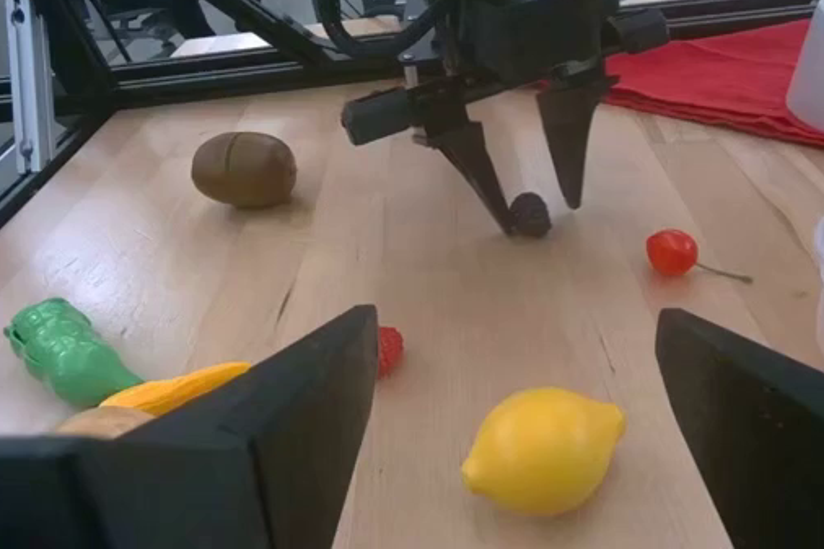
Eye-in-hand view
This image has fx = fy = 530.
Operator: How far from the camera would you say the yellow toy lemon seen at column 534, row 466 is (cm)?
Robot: ~17.7 cm.
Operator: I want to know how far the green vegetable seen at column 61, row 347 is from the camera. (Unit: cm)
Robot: ~24.8 cm.
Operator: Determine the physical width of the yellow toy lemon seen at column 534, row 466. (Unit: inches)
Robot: ~1.8 in.
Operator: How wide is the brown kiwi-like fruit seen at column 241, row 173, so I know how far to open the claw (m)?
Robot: ~0.064 m.
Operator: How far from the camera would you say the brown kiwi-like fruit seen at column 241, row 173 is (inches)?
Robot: ~13.4 in.
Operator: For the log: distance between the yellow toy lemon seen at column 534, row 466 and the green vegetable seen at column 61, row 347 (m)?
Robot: ~0.228 m.
